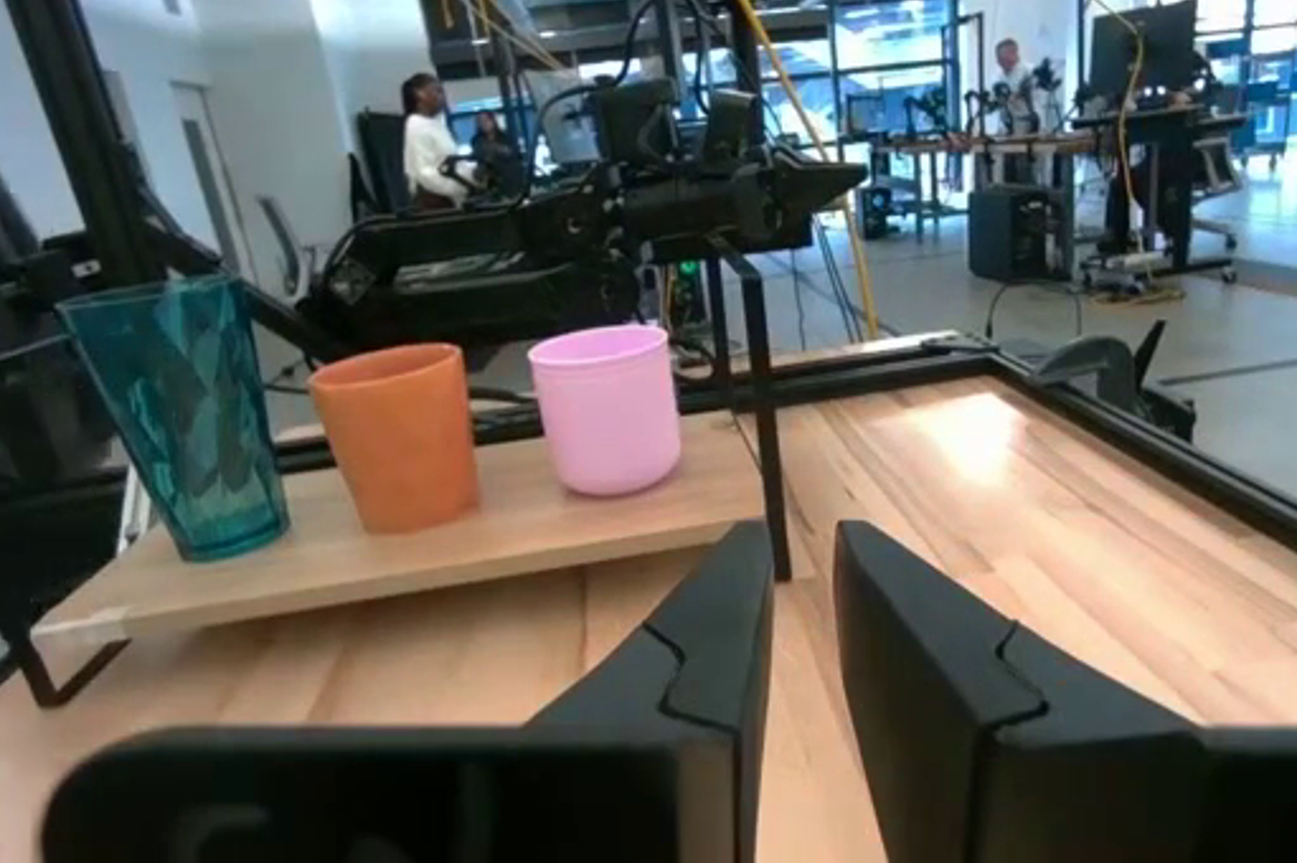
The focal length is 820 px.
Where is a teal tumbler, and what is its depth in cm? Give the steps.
Pixel: (163, 333)
Edge pixels: (149, 286), (202, 560)
Size in pixels = sqrt((202 - 149)**2 + (560 - 286)**2) = 279 px
Real size ~ 16.1 cm
Distance = focal length * real size / size in pixels = 820 * 16.1 / 279 = 47.3 cm
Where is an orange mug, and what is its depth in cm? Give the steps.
Pixel: (389, 394)
Edge pixels: (332, 456), (470, 422)
Size in pixels = sqrt((470 - 332)**2 + (456 - 422)**2) = 142 px
Real size ~ 7.9 cm
Distance = focal length * real size / size in pixels = 820 * 7.9 / 142 = 45.6 cm
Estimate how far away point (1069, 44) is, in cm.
468.1
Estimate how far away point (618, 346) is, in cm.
53.7
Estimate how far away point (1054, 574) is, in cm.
45.8
